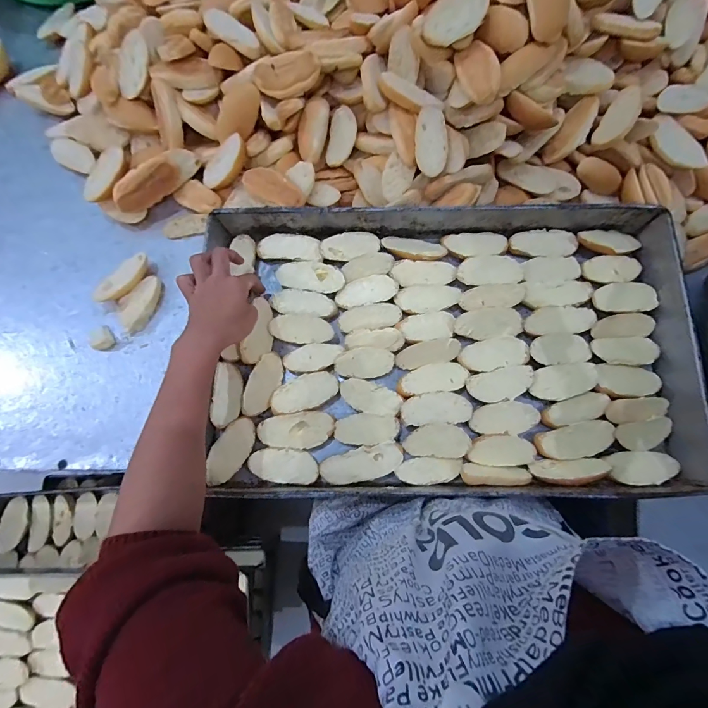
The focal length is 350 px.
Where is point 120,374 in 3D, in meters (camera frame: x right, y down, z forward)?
(-0.323, 0.031, 0.513)

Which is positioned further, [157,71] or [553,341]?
[157,71]

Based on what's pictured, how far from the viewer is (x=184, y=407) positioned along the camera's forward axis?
1.103 feet

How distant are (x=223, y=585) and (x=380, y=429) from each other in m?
0.246

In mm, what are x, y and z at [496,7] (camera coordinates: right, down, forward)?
(173, -415, 435)

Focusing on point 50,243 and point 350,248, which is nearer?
point 350,248

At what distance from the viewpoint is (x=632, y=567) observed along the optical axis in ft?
0.689

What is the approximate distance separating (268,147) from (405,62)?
0.215 metres

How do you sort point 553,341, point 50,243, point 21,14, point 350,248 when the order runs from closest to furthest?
point 553,341 → point 350,248 → point 50,243 → point 21,14

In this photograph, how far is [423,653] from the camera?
0.575 ft

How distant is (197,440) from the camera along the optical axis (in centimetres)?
33.9

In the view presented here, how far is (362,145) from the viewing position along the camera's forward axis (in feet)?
1.731

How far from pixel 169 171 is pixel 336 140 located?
24.2cm

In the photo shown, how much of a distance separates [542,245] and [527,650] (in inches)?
19.12

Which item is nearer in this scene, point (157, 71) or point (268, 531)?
point (157, 71)

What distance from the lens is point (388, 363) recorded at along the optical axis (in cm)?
47.9

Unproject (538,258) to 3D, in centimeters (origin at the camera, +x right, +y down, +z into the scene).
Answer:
(26.4, -13.5, 49.7)

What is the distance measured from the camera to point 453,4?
0.429 meters

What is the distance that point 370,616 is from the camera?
19.6 centimetres

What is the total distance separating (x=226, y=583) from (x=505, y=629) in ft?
0.636

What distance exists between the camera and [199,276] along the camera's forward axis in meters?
0.435

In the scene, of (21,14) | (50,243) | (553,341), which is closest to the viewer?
(553,341)

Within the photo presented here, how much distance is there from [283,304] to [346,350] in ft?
0.371
